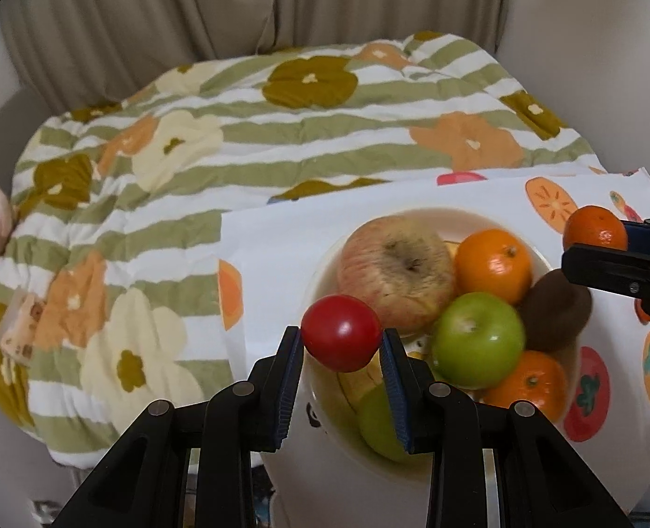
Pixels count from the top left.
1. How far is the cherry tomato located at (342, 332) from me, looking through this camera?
10cm
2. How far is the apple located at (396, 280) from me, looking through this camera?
14cm
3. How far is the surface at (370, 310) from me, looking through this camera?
12cm
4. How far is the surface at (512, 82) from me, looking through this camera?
68cm
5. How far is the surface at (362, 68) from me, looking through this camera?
64cm
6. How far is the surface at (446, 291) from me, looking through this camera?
14cm
